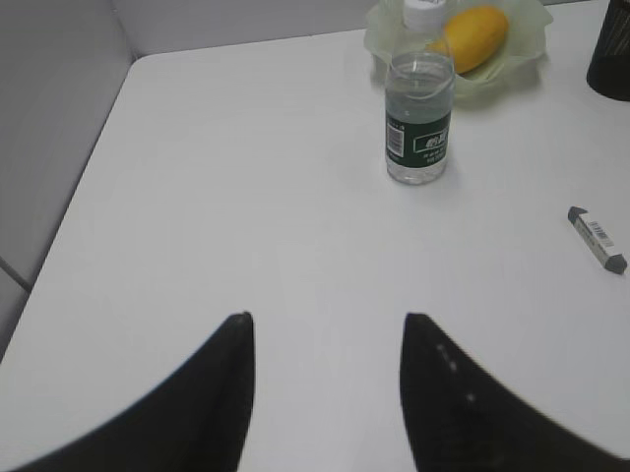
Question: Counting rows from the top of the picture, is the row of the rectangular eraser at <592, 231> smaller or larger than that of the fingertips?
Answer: smaller

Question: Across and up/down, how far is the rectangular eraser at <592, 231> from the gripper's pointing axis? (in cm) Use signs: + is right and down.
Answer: [+22.0, +7.6]

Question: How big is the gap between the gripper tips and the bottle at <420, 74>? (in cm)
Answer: 32.4

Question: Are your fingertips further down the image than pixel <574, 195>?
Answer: yes

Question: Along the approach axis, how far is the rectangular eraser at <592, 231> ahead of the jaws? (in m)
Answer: 0.268

